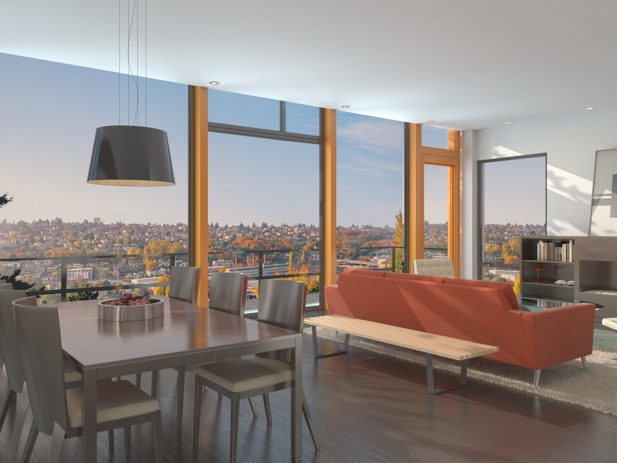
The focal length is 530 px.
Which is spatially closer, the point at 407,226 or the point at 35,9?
the point at 35,9

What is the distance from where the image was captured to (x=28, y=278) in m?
5.96

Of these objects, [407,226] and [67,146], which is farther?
[407,226]

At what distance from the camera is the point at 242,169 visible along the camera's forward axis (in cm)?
761

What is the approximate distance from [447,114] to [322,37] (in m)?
4.12

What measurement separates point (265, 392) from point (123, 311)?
1.09 m

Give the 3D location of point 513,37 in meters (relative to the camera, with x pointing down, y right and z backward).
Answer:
(-1.84, 1.99, -5.19)

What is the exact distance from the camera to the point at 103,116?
6444 millimetres

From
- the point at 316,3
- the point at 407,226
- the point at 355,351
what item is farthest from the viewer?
the point at 407,226

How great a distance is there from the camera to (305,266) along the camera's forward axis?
8283mm

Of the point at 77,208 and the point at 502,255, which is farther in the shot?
the point at 502,255

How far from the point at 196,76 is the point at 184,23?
67.5 inches

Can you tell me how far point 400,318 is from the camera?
5.29 meters

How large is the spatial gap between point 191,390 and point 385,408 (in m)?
1.56

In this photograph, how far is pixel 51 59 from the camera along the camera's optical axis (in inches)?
231

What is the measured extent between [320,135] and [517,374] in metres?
4.97

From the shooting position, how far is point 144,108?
6748mm

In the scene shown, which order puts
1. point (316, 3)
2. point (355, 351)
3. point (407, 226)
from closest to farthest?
point (316, 3), point (355, 351), point (407, 226)

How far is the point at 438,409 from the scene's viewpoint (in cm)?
384

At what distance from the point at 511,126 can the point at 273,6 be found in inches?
255

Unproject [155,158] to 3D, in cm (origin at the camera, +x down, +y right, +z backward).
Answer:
(-43, -98, -342)

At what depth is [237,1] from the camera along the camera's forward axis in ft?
14.3

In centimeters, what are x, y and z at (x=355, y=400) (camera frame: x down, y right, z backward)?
(131, 36, -404)
